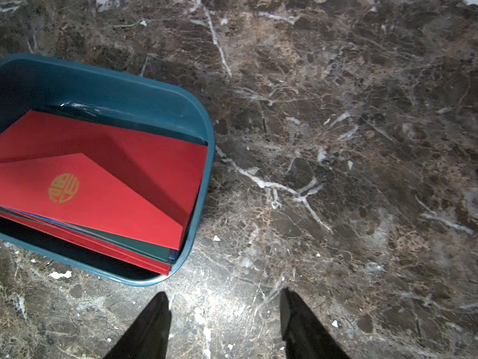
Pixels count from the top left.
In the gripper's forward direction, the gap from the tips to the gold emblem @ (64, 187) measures nine centimetres.
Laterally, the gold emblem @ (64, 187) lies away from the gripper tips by fourteen centimetres left.
